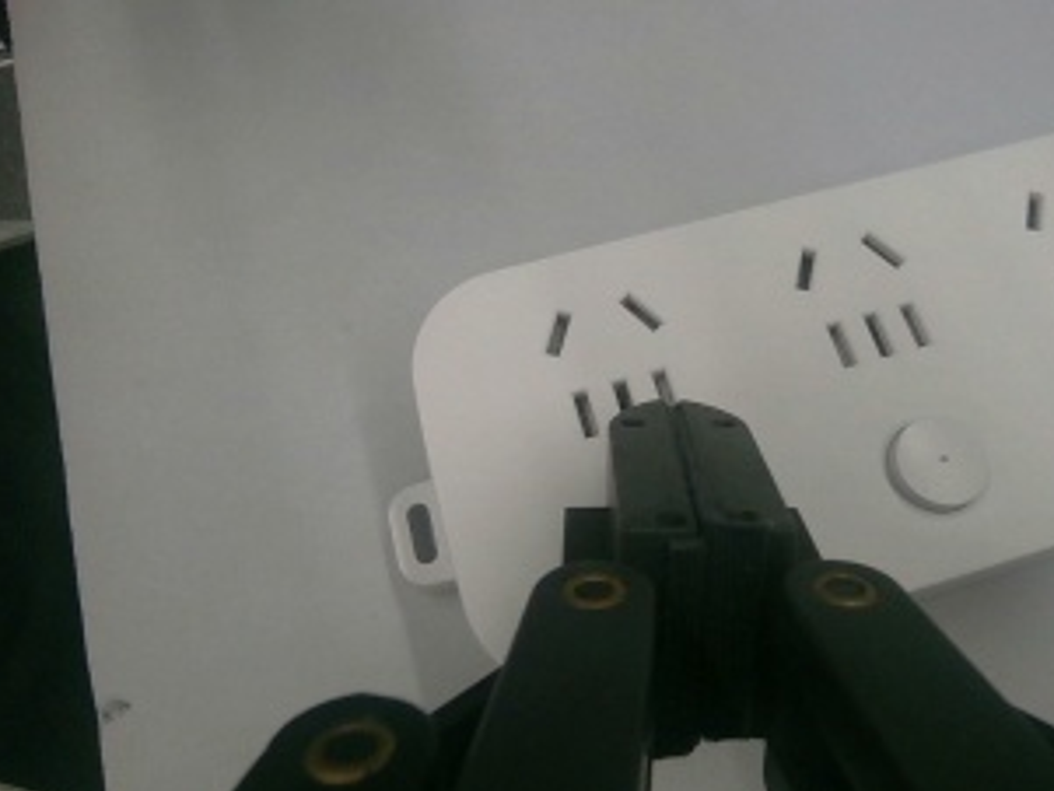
The button is approximately 15 millimeters in width.
